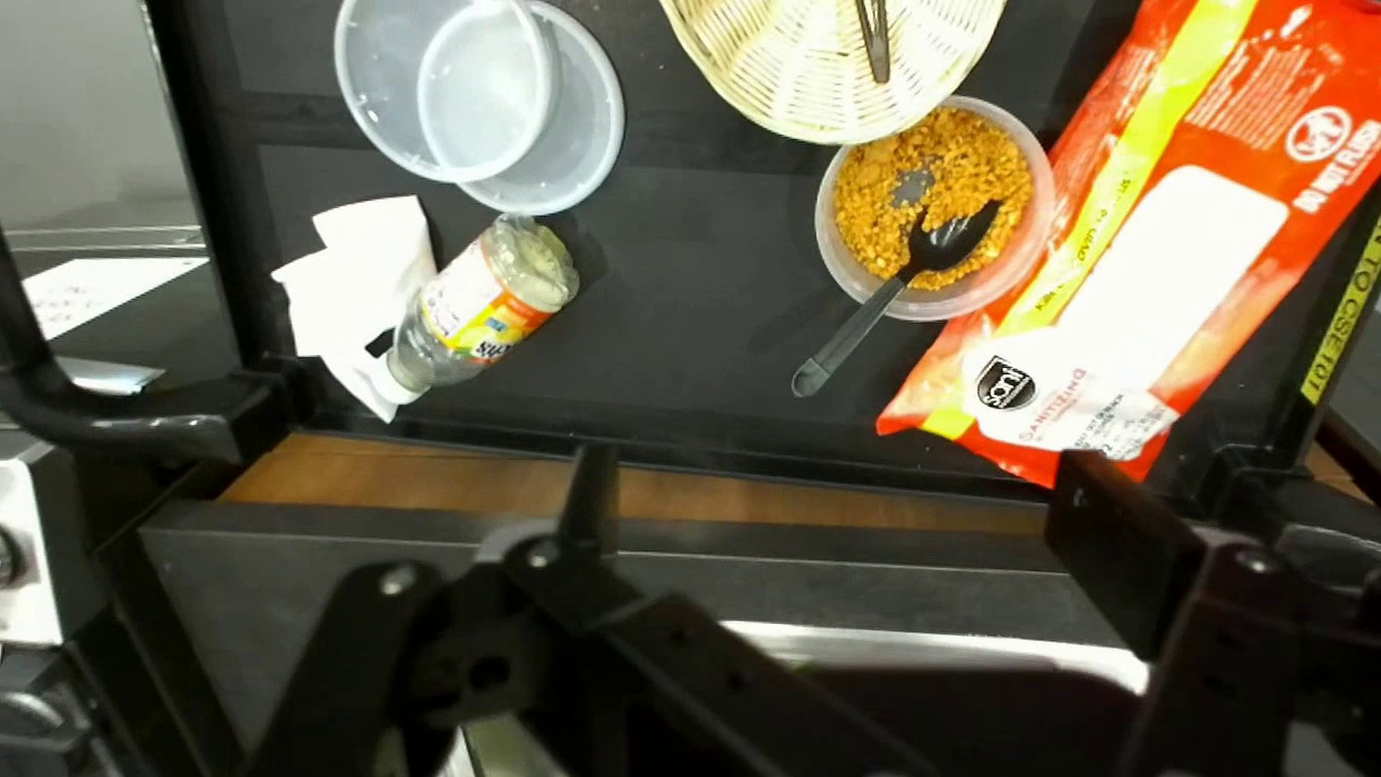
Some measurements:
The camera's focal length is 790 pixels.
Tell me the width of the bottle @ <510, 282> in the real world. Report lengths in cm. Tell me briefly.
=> The bottle @ <510, 282> is approximately 5.8 centimeters in width.
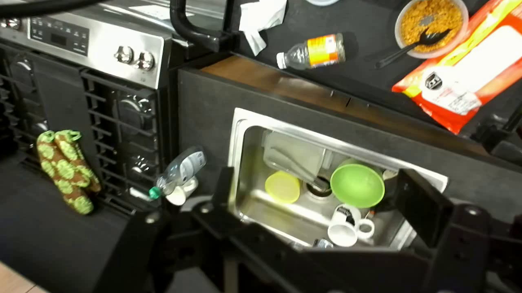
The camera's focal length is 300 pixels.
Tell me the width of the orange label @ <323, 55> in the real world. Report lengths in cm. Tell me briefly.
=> The orange label @ <323, 55> is approximately 6.0 centimeters in width.
